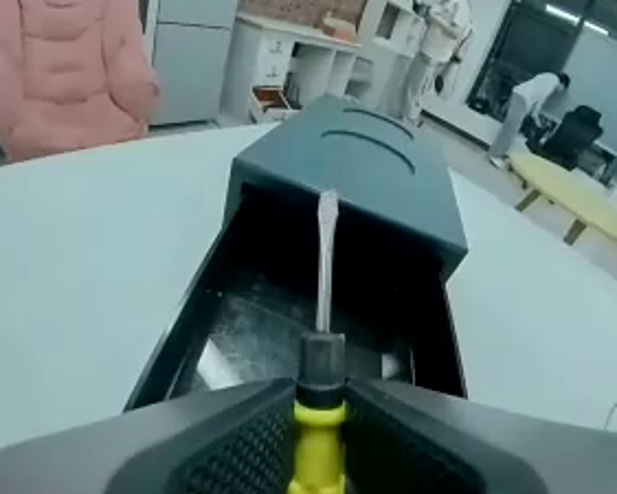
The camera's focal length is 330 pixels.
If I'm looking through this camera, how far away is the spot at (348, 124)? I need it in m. 0.292 m
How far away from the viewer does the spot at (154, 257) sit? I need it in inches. 8.5 in
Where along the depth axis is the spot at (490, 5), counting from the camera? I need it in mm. 3313 mm
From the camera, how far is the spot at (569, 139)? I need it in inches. 120.0 in
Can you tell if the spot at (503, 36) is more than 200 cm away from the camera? yes
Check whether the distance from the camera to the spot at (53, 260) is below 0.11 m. no
